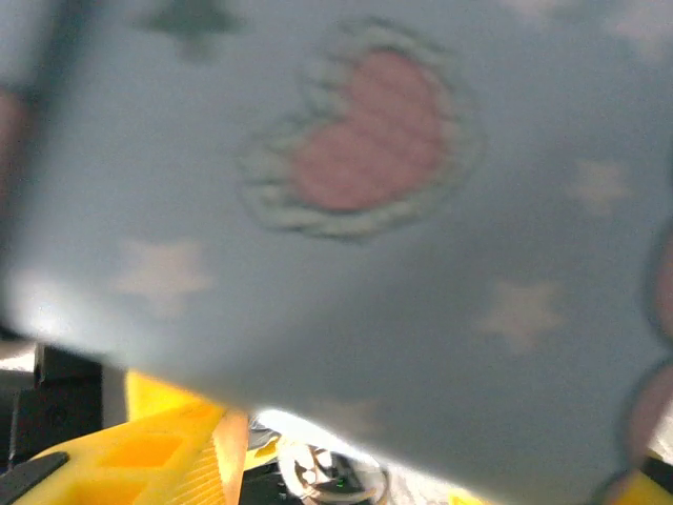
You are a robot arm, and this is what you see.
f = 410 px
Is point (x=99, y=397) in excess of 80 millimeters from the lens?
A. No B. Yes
B
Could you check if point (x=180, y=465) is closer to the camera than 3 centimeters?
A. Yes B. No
B
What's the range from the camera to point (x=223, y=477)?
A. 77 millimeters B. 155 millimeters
A
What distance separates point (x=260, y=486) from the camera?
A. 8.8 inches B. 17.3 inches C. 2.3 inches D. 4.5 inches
B
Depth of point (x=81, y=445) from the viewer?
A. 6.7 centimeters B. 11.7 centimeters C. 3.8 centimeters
A
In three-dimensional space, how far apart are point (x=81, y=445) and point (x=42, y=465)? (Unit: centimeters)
0.6 centimeters
